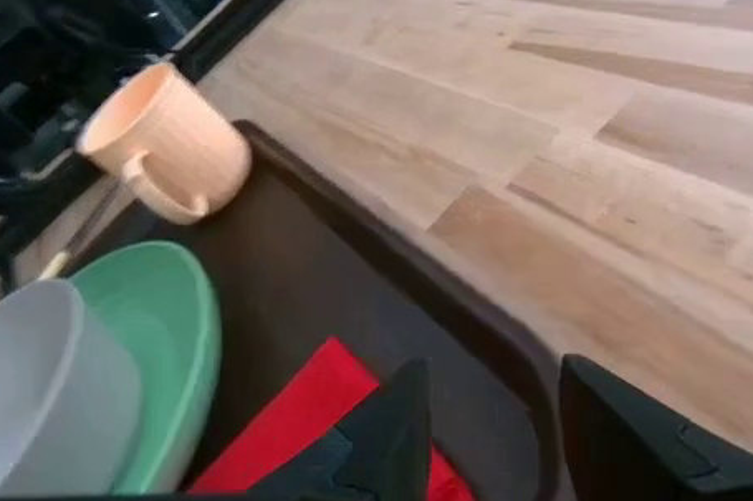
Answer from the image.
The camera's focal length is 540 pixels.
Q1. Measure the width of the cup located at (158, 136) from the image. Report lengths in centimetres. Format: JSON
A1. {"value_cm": 11.7}

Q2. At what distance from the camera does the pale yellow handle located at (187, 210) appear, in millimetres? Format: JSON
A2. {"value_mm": 380}

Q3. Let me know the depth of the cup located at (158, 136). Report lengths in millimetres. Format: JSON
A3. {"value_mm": 356}

